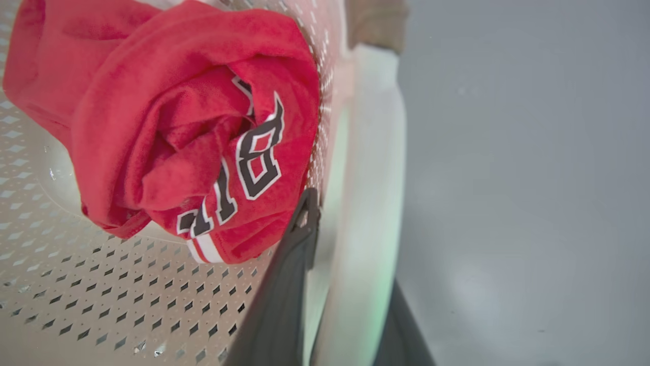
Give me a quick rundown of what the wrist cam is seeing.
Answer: A crumpled red garment with black and white lettering sits inside a light, perforated plastic basket on the left. The basket's pale rim runs down the middle, with dark gripper fingers at the bottom around it. The right side is a plain grey surface.
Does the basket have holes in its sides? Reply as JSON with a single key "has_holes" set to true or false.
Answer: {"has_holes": true}
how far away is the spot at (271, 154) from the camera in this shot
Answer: Approximately 15.3 centimeters.
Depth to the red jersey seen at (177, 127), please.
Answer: It's 14.0 centimeters away.
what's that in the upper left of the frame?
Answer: It's a bunched-up red piece of clothing with lettering on it.
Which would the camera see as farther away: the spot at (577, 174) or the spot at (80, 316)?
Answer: That's the spot at (577, 174).
